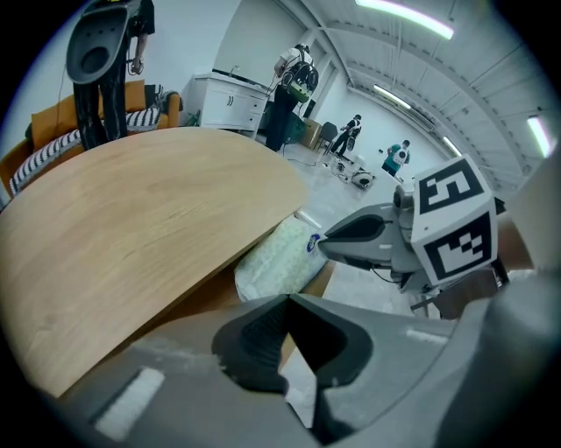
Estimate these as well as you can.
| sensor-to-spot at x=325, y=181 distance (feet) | 5.9 |
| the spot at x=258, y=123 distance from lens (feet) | 5.8 |
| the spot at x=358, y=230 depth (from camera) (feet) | 0.5 |
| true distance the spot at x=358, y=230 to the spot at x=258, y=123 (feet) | 7.7 |
